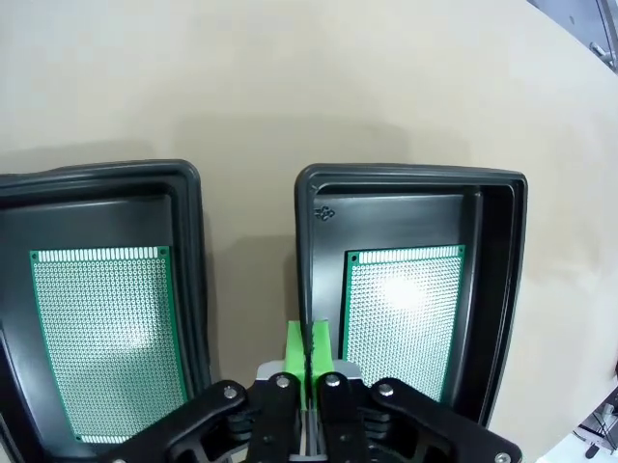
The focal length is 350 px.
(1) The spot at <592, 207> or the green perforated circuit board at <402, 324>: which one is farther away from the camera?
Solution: My answer is the spot at <592, 207>.
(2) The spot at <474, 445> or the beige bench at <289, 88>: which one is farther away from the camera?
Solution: My answer is the beige bench at <289, 88>.
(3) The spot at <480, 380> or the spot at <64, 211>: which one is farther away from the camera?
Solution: My answer is the spot at <480, 380>.
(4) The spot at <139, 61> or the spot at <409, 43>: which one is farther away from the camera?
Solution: My answer is the spot at <409, 43>.
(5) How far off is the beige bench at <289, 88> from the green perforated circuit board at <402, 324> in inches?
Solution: My estimate is 5.7 inches.
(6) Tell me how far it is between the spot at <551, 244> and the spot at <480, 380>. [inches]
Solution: Somewhere around 7.7 inches.
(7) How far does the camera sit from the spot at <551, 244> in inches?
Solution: Its depth is about 11.4 inches.
